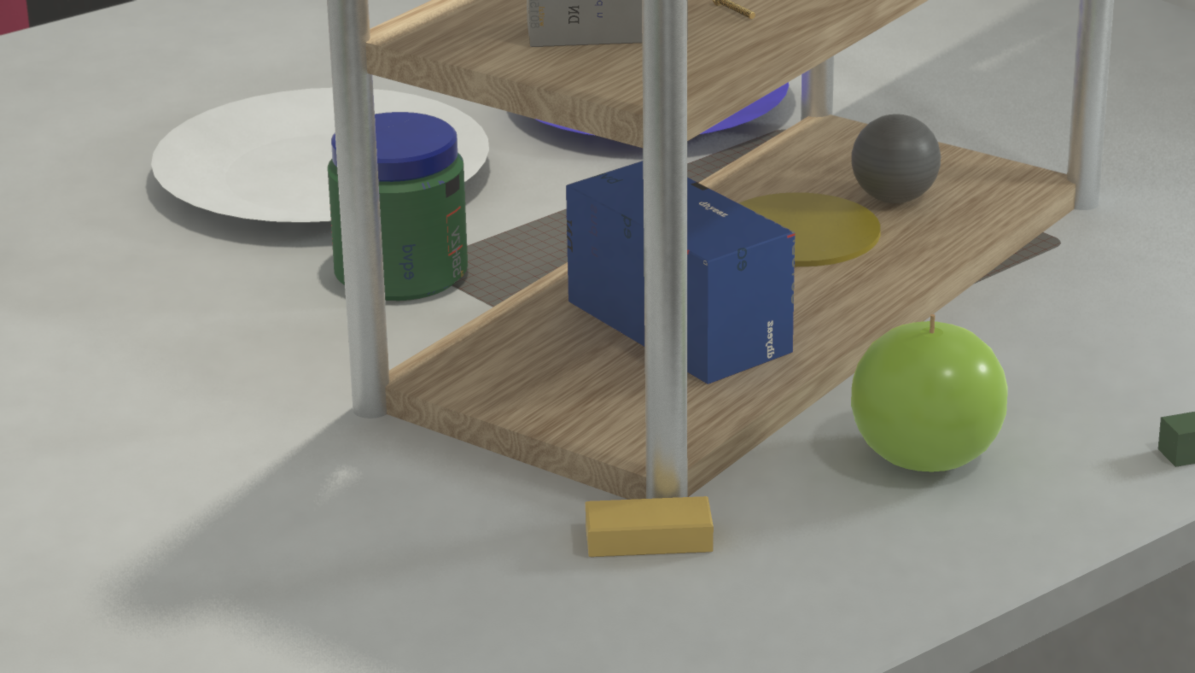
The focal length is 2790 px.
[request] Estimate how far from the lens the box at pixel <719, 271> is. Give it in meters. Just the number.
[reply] 1.54
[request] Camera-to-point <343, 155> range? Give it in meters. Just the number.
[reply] 1.51
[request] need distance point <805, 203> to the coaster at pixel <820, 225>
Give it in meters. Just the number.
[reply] 0.03
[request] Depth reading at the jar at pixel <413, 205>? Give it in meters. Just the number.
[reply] 1.68
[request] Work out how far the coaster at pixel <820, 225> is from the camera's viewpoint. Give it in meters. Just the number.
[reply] 1.75
